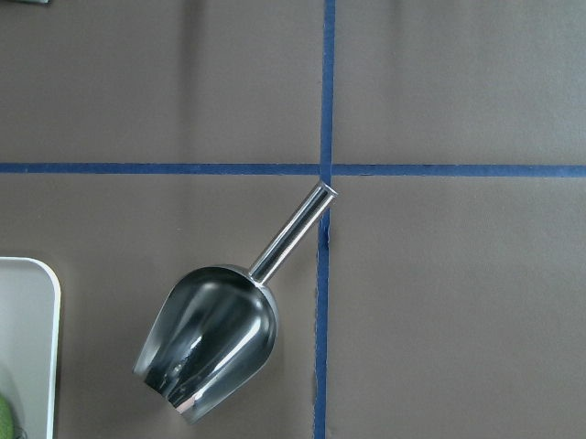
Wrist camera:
Where along the depth axis is the surface at <387, 147>, counting from the camera?
(A) 37.7 centimeters
(B) 19.5 centimeters

(A)

What's the depth to the surface at <569, 392>?
(A) 155.6 centimeters
(B) 74.0 centimeters
(C) 35.2 centimeters
(D) 326.8 centimeters

(C)

How far is the surface at <9, 72> from where the picture was taken?
(A) 41.9 centimeters
(B) 24.5 centimeters

(A)

Tell me how far into the scene the surface at <66, 262> sits, measured from the camera.
(A) 12.7 centimeters
(B) 40.2 centimeters
(C) 22.6 centimeters

(B)

Say the depth of the surface at <81, 154>.
(A) 64.0 centimeters
(B) 25.8 centimeters
(C) 40.6 centimeters
(D) 100.7 centimeters

(C)

Need depth of the surface at <448, 318> from the camera.
(A) 23.1 centimeters
(B) 36.5 centimeters
(C) 57.8 centimeters
(D) 91.4 centimeters

(B)

